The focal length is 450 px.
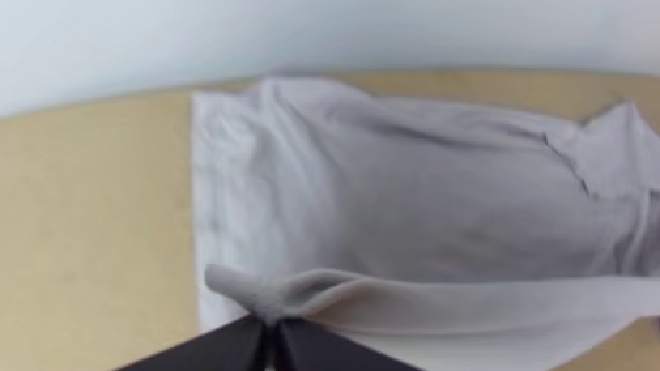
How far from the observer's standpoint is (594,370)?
0.333m

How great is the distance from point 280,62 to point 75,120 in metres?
0.223

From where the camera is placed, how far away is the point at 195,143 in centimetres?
39.9

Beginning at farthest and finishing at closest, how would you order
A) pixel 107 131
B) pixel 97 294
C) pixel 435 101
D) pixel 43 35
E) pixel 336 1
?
1. pixel 435 101
2. pixel 336 1
3. pixel 107 131
4. pixel 43 35
5. pixel 97 294

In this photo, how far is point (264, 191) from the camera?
1.249 ft

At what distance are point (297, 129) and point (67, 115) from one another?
232mm

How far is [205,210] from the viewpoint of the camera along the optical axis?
0.360m

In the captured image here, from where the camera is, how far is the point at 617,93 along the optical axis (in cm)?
60.8

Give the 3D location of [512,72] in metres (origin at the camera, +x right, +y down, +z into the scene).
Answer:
(0.250, -0.153, 0.565)

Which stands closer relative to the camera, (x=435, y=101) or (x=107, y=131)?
(x=107, y=131)

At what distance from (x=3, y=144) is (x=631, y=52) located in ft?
3.102

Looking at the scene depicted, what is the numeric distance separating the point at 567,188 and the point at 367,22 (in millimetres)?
285

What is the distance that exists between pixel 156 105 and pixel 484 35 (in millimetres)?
404

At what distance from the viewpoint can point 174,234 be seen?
1.122 feet

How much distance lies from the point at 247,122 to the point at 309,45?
11.5 centimetres

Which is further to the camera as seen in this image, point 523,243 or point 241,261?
point 523,243

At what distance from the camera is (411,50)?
1.709 ft

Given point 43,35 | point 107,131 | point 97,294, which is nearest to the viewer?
point 97,294

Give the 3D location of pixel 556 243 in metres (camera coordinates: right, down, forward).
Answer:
(0.226, 0.055, 0.407)

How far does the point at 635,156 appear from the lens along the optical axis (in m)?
0.523

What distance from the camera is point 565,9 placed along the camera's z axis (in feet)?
1.754

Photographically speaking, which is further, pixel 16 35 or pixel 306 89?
pixel 306 89

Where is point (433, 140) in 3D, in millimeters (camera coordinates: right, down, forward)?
(106, -46, 454)
